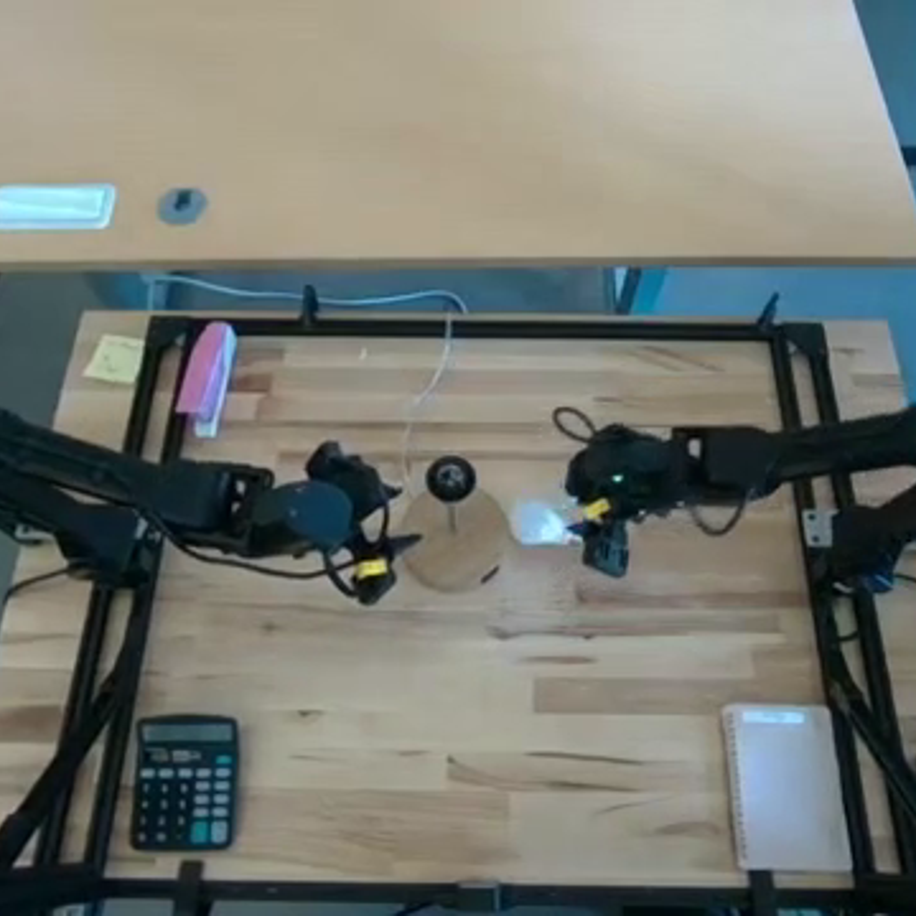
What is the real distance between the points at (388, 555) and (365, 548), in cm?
2.8
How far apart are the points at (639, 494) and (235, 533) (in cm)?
43.3
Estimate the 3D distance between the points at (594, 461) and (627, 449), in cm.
4.5
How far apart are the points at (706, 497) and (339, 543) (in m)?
0.381
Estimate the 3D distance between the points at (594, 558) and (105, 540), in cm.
54.7
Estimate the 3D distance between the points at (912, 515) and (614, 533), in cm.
31.1
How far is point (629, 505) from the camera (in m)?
0.924
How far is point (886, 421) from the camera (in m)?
0.716
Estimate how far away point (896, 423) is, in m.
0.706
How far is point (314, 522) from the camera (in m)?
0.737
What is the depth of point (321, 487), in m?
0.751
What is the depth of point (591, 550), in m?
0.928
